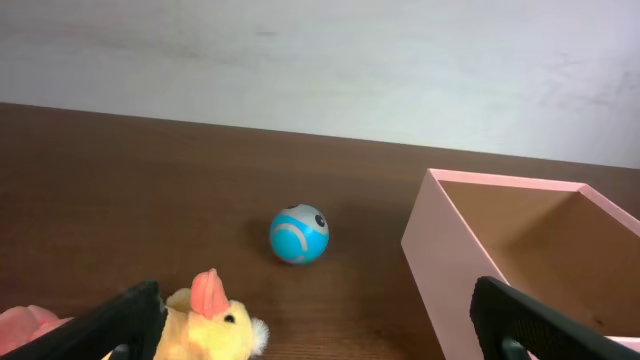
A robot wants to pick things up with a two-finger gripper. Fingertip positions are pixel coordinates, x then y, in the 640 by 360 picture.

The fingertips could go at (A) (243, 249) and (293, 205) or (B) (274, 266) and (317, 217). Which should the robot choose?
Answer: B

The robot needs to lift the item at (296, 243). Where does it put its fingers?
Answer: [[260, 233], [335, 248]]

